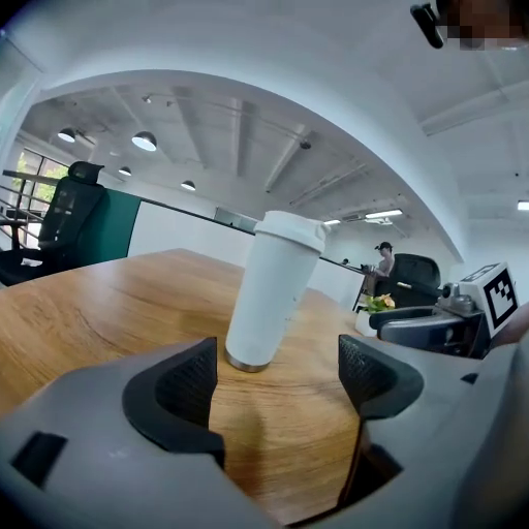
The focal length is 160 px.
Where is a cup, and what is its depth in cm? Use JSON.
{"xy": [269, 294], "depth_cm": 17.0}
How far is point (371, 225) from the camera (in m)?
5.273
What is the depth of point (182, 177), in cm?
504.1
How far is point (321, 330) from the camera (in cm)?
40.2
